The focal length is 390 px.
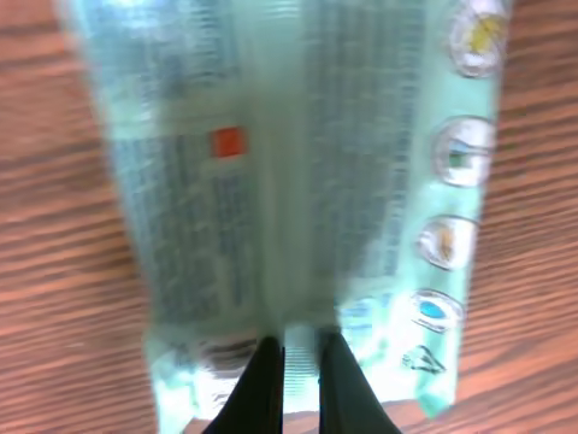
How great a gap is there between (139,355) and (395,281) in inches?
2.91

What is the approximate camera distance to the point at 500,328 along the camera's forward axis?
11.6 centimetres

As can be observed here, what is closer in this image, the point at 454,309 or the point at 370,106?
the point at 370,106

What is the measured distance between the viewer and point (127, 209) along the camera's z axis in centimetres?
9.5

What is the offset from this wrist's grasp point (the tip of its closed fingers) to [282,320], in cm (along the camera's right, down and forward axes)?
(-0.2, -0.7, 0.6)

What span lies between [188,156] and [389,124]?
48 millimetres

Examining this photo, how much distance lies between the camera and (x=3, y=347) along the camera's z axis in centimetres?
10.5

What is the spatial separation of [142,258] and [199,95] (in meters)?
0.043

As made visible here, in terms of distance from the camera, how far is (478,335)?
117 mm

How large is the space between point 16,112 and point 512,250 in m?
0.129

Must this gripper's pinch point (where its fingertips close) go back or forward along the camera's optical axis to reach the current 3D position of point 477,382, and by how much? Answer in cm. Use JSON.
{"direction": "forward", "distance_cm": 2.7}

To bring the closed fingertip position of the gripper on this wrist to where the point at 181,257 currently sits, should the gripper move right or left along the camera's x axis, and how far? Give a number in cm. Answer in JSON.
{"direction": "left", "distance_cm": 2.7}

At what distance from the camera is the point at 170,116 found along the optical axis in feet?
0.286

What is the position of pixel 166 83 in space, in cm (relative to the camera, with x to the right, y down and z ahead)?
(-2.6, -2.9, 8.5)

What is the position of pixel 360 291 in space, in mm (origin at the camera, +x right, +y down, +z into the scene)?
(19, 20, 106)

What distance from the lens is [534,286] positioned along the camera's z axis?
0.113 m

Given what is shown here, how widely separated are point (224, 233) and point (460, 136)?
63mm

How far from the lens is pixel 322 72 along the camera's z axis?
0.282 ft

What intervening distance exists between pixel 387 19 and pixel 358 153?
0.030 m

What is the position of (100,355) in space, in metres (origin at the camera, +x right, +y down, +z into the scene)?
(-0.052, 0.038, 0.108)

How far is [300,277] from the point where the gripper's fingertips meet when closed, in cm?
1.9

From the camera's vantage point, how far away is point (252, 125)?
0.088m

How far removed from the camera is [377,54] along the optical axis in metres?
0.086

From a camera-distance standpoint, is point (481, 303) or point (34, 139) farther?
point (481, 303)

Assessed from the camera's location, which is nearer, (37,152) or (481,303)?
(37,152)
